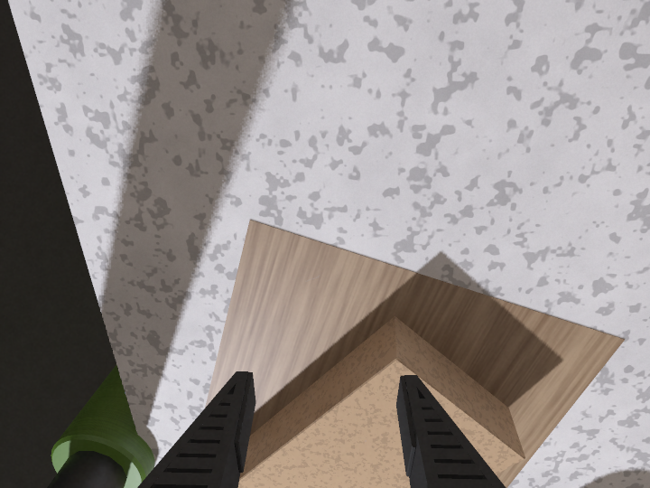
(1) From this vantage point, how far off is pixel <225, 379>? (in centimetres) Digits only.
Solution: 36.2
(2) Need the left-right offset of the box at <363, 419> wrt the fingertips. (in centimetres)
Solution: right by 2.4
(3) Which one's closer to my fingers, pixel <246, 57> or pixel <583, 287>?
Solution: pixel <246, 57>
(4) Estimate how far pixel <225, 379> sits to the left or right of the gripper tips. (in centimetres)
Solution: left by 8.5
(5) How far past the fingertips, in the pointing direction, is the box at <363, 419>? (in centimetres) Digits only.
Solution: 10.2
